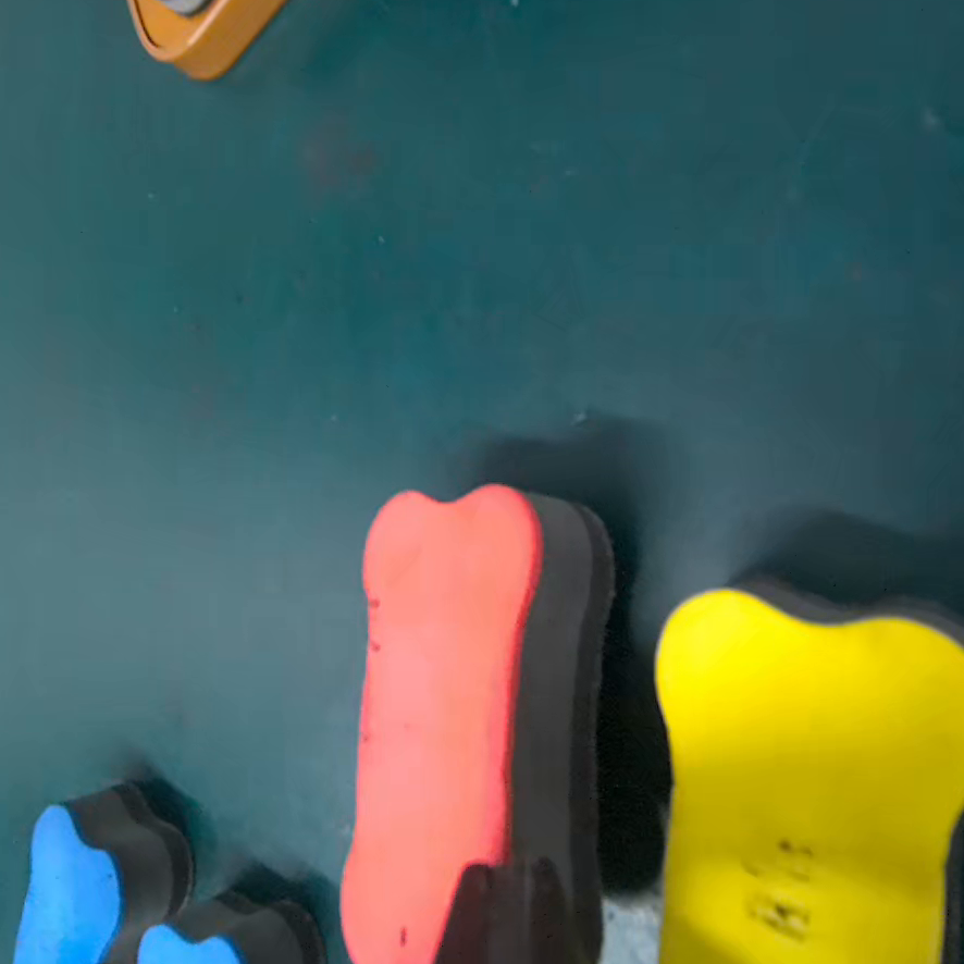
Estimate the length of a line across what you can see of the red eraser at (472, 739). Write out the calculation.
Physical span ≈ 3.6 cm
Endpoints: (361, 736), (591, 744)
Span in pixels = √((591 − 361)² + (744 − 736)²) = 230 px
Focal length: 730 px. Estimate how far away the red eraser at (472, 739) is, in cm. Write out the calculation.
Depth = focal length × physical span ÷ span in pixels = 730 × 3.6 ÷ 230 = 11.4 cm
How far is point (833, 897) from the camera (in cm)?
8.2
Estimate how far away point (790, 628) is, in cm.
8.6
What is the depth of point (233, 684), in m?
0.172
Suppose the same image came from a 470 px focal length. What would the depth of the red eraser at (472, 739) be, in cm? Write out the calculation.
Depth = focal length × physical span ÷ span in pixels = 470 × 3.6 ÷ 230 = 7.4 cm
